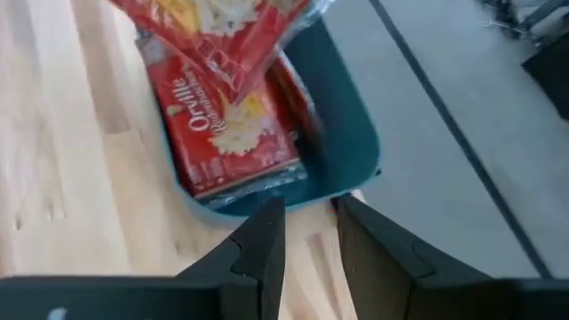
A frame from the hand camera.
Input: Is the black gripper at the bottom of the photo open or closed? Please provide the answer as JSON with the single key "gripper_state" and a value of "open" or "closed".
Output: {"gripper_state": "open"}
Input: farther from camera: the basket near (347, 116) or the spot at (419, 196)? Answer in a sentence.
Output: Of the basket near (347, 116) and the spot at (419, 196), the more remote from the camera is the spot at (419, 196).
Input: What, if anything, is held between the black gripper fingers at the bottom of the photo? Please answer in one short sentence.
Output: Nothing is visibly held between the gripper fingers.
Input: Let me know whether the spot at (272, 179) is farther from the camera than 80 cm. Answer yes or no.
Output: No
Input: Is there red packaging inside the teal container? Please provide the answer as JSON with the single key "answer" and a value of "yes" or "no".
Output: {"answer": "yes"}
